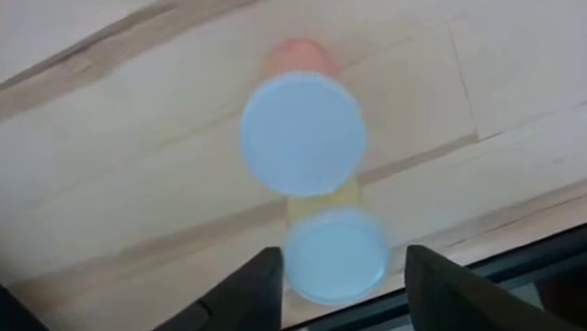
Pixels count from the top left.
Range to the spot at (84,289)? -> 7.1 inches
Let me know the depth of the spot at (39,211). -> 6.4 inches
Estimate the real-world distance between the spot at (310,47) and the spot at (356,236). -> 2.6 inches
